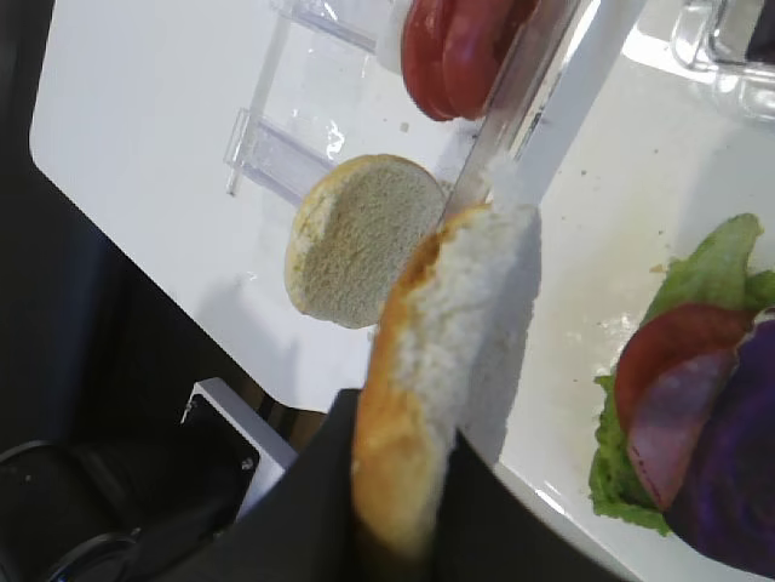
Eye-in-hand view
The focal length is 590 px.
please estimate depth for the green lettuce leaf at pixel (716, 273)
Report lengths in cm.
20.7 cm
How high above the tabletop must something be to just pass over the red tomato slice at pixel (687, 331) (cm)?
4.5 cm
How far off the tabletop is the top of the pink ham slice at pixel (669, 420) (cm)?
5.0 cm
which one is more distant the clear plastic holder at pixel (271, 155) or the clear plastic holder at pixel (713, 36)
the clear plastic holder at pixel (271, 155)
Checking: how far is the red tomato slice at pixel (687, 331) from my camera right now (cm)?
20.2 cm
